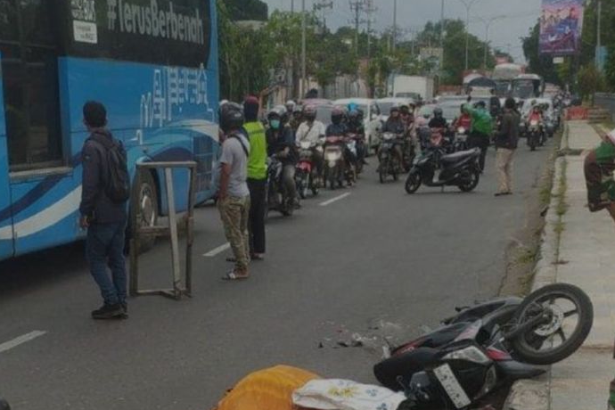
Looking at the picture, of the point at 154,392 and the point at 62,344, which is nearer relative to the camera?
the point at 154,392

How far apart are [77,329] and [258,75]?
1745 inches

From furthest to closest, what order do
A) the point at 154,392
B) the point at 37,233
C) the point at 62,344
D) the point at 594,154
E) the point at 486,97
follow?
1. the point at 486,97
2. the point at 37,233
3. the point at 62,344
4. the point at 154,392
5. the point at 594,154

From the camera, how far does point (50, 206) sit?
8.36 m

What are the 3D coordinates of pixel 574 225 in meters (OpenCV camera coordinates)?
(3.57, 0.28, 11.53)

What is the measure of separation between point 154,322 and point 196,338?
2.19 ft

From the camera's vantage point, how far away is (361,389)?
15.4 ft

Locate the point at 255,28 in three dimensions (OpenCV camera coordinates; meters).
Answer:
(-3.53, -11.92, 58.55)

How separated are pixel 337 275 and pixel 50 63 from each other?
11.9ft

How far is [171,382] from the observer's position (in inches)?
225

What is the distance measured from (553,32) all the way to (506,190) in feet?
147

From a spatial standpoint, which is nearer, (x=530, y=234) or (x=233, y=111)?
(x=233, y=111)

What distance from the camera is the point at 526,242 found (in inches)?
440

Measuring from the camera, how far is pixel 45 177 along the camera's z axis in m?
8.29

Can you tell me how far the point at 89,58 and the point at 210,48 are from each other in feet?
11.7

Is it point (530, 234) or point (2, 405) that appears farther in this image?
point (530, 234)

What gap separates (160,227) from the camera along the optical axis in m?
8.32

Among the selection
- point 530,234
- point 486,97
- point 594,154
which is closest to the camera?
point 594,154

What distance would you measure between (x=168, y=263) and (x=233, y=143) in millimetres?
1967

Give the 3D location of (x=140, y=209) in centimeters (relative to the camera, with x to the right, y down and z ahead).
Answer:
(-184, 4, 955)

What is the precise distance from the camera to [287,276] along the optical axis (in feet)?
30.1

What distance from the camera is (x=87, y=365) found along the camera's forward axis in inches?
239

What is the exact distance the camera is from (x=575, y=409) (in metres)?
4.84
